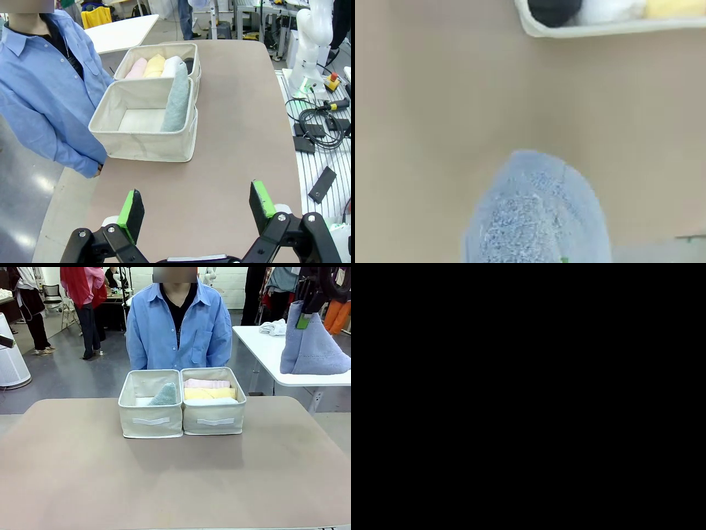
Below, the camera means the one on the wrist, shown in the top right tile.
Query: From the camera, how far is the spot at (375, 130)? Report lengths in cm.
Result: Around 53.5 cm.
Query: Not the pixel distance, the real one: how far is the spot at (371, 190) from the spot at (561, 122)? Report lengths in cm.
Result: Close to 27.8 cm.
Query: how far between the spot at (470, 35) and the spot at (375, 130)
Report lengths in cm.
Result: That's roughly 17.8 cm.
Query: please estimate depth for the spot at (561, 122)
Report lengths in cm.
Result: Roughly 54.4 cm.
Query: Give me the depth of the spot at (411, 94). Report lengths in cm.
Result: Maybe 52.5 cm.
Query: For this image, determine the depth of the spot at (380, 235). Report lengths in cm.
Result: I'd say 57.4 cm.
Query: camera to the spot at (371, 190) distance pls
Report lengths in cm.
Result: 55.6 cm or so.
